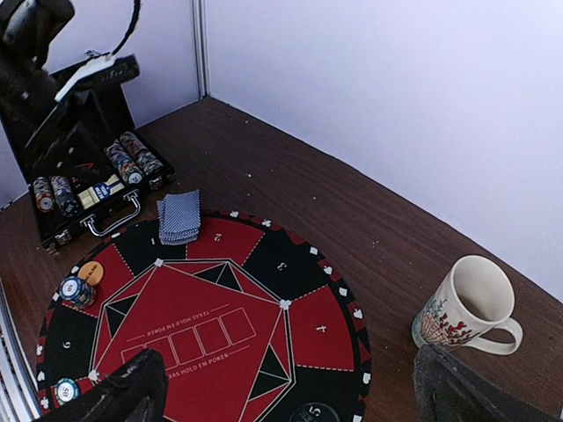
Give me the depth of the spot at pixel (x=189, y=249). Answer: Approximately 45.8 centimeters.
what is distance of the spot at pixel (x=393, y=180) to the camera Answer: Roughly 58.3 centimeters from the viewpoint.
how far is it the spot at pixel (x=492, y=153) to the spot at pixel (x=320, y=227) Answer: Close to 32.7 centimeters.
depth from camera for the spot at pixel (x=444, y=118) Answer: Somewhere near 44.6 centimeters.
what depth is the spot at pixel (x=433, y=170) at Answer: Around 51.0 centimeters.
So how far away from us is the spot at pixel (x=492, y=153) in this picture? Answer: Close to 41.3 centimeters.
Of the spot at pixel (x=481, y=331) and the spot at pixel (x=320, y=227), is the latter farther from the camera? Answer: Yes.
